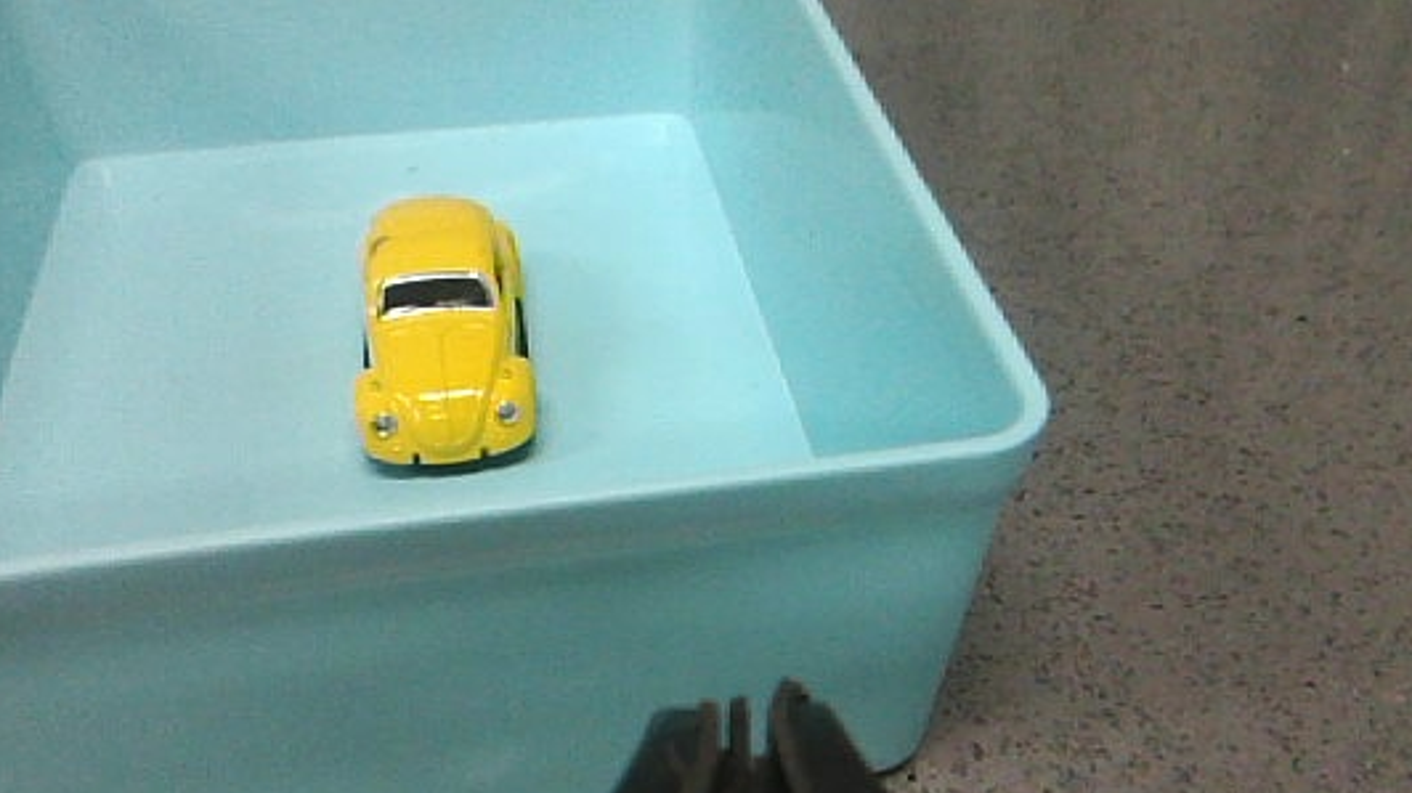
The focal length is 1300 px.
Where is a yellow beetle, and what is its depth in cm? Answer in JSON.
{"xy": [441, 327], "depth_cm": 34.0}
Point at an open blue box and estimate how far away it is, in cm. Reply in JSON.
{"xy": [423, 632], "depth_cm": 21.3}
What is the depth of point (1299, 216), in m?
0.446
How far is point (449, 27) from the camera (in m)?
0.451
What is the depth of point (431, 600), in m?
0.207
